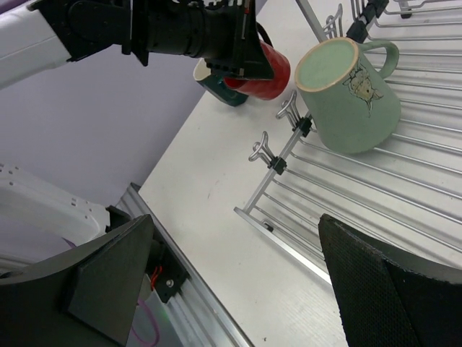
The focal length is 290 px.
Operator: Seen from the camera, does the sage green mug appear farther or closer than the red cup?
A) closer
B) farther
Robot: A
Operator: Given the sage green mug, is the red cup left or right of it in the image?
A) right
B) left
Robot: B
